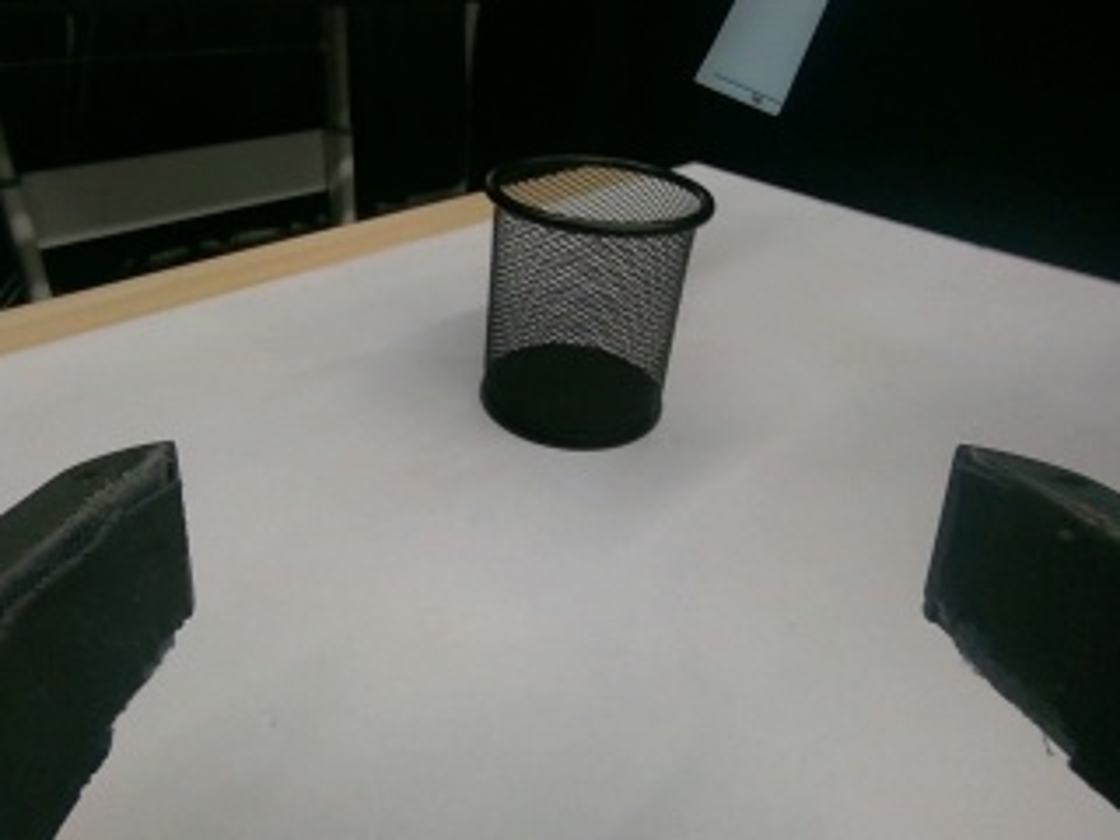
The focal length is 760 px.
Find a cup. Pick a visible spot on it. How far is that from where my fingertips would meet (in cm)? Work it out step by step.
Where the fingertips would meet: pixel (554, 470), depth: about 11.4 cm
Cup: pixel (593, 299), depth: about 28.5 cm
Forward = object depth - fingertip depth = 28.5 - 11.4 = 17.1 cm
Right of the fingertips: about 2.9 cm
Down from the fingertips: about -5.3 cm
Distance = sqrt(forward^2 + right^2 + down^2) = sqrt(17.1^2 + 2.9^2 + (-5.3)^2) = 18.1 cm
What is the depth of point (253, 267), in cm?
50.9
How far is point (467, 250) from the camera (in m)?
0.49
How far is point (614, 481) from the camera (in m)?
0.31
